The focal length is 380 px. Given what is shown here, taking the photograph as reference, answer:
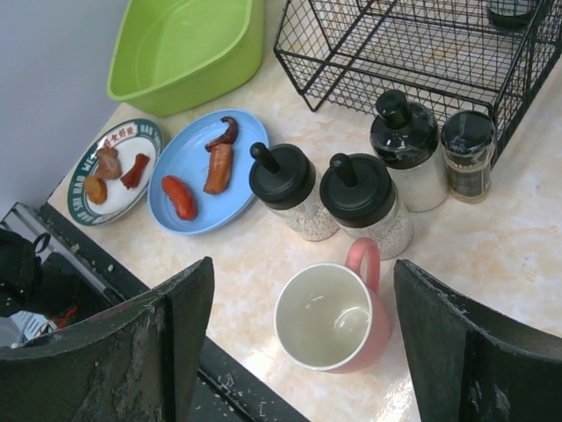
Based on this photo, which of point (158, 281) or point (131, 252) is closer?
point (158, 281)

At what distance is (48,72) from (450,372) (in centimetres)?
85.5

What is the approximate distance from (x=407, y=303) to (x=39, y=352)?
0.336ft

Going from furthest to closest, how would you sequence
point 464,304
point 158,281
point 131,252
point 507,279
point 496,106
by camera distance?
1. point 131,252
2. point 158,281
3. point 507,279
4. point 496,106
5. point 464,304

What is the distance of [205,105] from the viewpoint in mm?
644

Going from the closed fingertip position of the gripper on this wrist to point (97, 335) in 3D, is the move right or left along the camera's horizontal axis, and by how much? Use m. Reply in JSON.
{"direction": "left", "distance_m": 0.046}

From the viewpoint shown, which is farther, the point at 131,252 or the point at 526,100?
the point at 131,252

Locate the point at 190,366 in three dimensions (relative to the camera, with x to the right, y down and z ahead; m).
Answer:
(-0.028, 0.049, 0.122)

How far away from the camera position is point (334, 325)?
373mm

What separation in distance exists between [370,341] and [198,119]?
43.6 centimetres

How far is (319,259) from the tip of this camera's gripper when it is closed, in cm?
28.2

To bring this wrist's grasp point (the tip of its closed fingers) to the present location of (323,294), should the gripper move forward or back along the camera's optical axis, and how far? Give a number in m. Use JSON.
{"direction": "forward", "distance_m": 0.189}

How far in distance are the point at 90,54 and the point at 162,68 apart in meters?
0.15

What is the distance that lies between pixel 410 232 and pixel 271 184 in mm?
148

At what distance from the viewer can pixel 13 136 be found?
0.74m

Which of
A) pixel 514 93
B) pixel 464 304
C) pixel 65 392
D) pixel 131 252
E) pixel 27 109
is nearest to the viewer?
pixel 65 392

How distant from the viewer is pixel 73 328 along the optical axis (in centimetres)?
8.7

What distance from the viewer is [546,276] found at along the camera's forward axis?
31.3cm

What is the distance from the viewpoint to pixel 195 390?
423 millimetres

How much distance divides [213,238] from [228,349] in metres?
0.15

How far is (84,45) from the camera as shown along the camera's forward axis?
76.2 centimetres

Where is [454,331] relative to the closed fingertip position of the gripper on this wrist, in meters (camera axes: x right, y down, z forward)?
(0.031, 0.006, -0.064)

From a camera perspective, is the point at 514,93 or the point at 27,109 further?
the point at 27,109

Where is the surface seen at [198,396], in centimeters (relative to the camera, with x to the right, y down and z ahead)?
(-9.0, 20.3, 41.9)

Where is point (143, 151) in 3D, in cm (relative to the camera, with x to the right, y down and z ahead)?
(-22.7, -9.9, 65.4)

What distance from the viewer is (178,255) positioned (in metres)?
0.53

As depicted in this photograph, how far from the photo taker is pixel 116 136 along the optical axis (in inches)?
27.40
